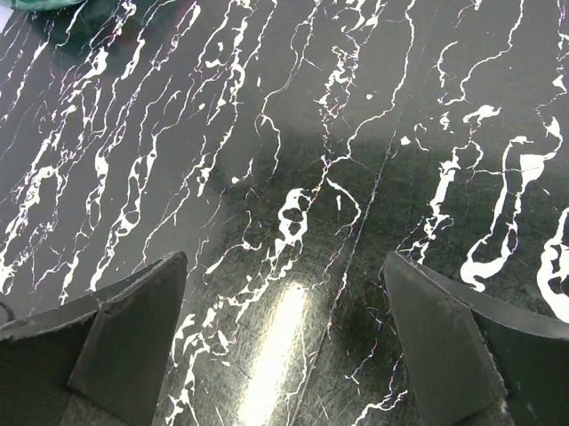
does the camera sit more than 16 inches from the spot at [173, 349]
No.
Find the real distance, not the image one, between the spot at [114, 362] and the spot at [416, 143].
8.9 inches.
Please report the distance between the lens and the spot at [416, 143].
9.7 inches.
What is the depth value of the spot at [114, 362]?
3.5 inches.
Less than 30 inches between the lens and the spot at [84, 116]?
Yes.
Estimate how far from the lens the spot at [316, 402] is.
8.6 inches.
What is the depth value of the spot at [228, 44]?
13.3 inches.
